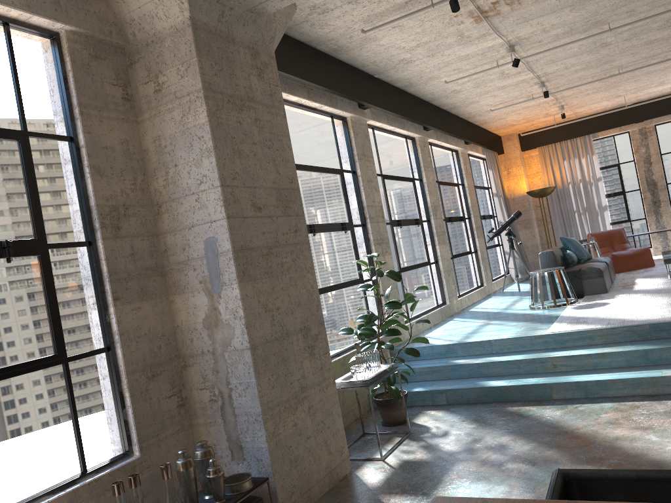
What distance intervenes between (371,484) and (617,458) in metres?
1.57

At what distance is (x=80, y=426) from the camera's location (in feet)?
10.3

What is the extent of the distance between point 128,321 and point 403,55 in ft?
14.6

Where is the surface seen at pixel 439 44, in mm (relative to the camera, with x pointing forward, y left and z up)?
(6355, -1136, 2261)

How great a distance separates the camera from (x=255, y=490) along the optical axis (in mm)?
3290

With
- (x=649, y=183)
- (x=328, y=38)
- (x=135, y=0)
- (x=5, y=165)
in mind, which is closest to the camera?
(x=5, y=165)

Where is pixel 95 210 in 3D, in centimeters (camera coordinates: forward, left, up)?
(340, 140, 24)

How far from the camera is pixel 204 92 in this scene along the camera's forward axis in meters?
3.54

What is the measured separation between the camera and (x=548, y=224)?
43.3 feet

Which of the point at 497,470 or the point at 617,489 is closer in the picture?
the point at 617,489

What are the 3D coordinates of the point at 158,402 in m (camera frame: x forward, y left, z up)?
(3.55, 1.08, -0.92)

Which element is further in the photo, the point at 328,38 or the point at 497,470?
the point at 328,38

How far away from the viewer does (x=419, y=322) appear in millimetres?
5078

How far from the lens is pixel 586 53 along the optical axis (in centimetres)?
774

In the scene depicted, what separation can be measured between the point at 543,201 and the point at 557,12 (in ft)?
25.2

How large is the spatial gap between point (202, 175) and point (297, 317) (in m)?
1.15

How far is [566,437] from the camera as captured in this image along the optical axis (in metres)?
4.11

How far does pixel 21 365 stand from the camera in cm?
291

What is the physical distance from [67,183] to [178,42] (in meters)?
1.10

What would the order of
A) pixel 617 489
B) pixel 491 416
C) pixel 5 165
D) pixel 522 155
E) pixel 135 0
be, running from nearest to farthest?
pixel 617 489
pixel 5 165
pixel 135 0
pixel 491 416
pixel 522 155

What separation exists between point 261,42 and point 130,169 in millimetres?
1341

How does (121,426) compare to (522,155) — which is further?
(522,155)

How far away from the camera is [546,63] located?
7.89 meters
